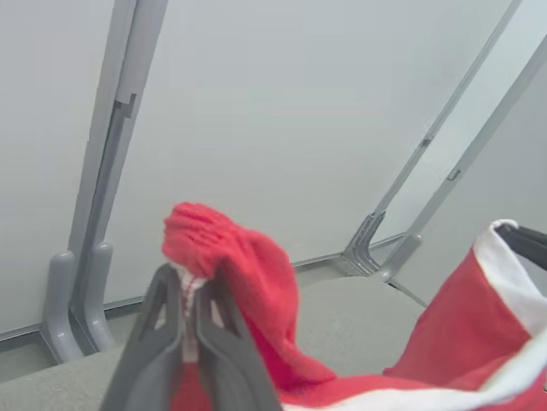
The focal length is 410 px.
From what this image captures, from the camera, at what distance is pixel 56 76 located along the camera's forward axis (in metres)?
0.432

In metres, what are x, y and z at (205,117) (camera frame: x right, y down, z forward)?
(-0.107, -0.138, 0.644)

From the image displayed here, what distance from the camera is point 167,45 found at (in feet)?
1.712

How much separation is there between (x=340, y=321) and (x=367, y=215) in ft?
2.549

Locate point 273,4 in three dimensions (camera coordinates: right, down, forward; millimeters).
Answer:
(-1, -286, 604)

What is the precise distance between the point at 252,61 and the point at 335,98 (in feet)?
0.855

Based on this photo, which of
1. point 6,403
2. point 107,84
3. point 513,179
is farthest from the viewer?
point 513,179

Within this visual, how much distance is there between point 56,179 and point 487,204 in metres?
0.895

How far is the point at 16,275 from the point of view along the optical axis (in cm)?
54.8

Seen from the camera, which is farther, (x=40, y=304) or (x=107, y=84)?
(x=40, y=304)

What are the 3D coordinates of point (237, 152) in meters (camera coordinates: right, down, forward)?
(-0.065, -0.095, 0.747)

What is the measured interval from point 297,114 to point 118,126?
1.201 feet

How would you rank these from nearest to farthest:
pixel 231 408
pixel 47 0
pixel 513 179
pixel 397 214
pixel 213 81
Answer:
pixel 231 408 → pixel 47 0 → pixel 213 81 → pixel 513 179 → pixel 397 214

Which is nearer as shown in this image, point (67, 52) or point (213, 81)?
point (67, 52)

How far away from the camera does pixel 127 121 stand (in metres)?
0.545

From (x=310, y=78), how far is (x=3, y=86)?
0.519 meters

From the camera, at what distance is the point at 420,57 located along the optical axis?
975mm

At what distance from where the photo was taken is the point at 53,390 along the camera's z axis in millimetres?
299

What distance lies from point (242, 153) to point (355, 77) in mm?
283

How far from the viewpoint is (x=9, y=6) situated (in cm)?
35.8

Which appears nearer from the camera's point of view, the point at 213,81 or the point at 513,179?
the point at 213,81

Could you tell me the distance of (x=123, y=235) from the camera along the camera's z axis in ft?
2.194

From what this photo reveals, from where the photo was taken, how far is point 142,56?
1.666 ft
